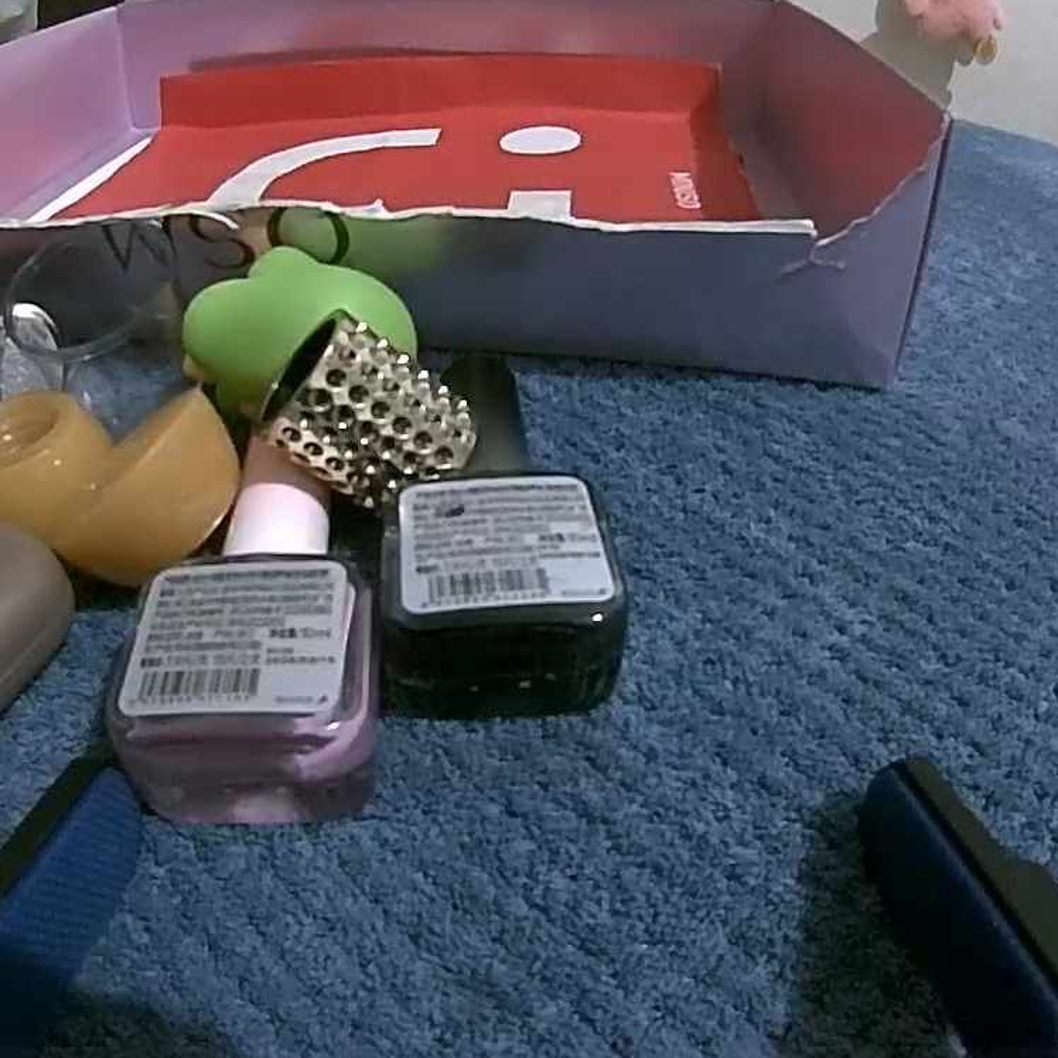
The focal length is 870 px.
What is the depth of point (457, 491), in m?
0.134
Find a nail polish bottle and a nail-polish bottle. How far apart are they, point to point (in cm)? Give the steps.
Nail polish bottle: at (242, 688), depth ≈ 10.4 cm
Nail-polish bottle: at (501, 579), depth ≈ 11.9 cm
Gap in the image plane ≈ 3.5 cm
Depth gap = 11.9 - 10.4 = 1.5 cm
Total distance = sqrt(gap in the image plane^2 + depth gap^2) = sqrt(3.5^2 + 1.5^2) = 3.8 cm
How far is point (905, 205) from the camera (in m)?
0.160
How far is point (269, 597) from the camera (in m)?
0.116
